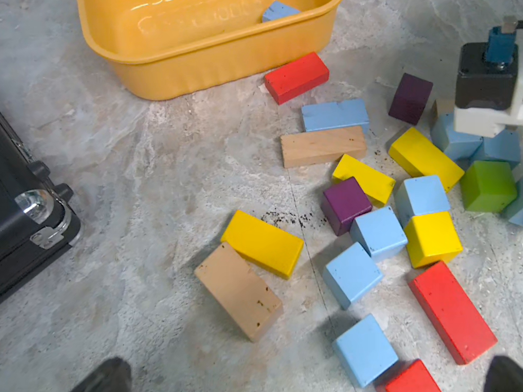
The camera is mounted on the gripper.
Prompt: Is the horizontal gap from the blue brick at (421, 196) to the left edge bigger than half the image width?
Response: yes

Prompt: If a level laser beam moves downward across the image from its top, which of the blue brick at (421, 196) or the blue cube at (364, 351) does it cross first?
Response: the blue brick

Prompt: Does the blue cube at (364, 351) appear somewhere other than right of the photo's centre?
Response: no

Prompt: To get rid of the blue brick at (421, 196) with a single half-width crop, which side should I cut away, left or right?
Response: right

